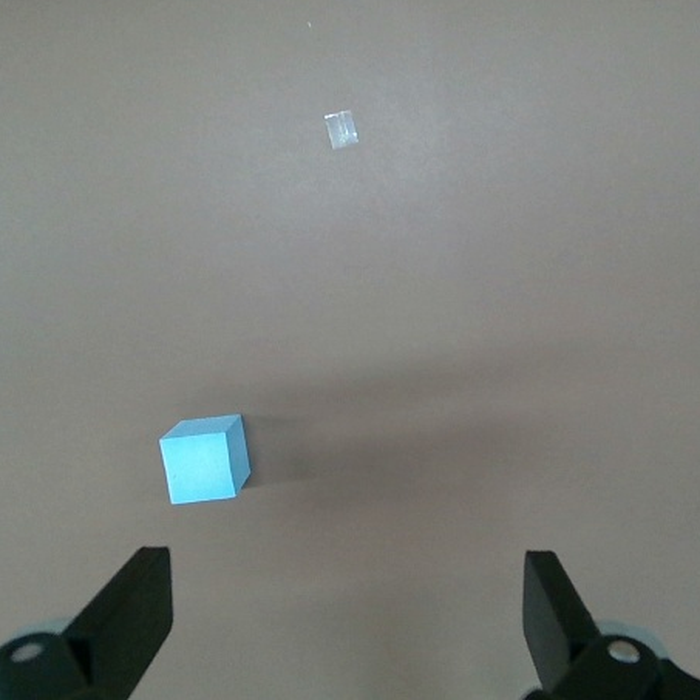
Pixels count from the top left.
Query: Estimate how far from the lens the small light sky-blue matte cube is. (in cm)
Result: 52.9 centimetres.
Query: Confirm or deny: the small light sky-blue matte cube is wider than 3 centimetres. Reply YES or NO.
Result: YES.
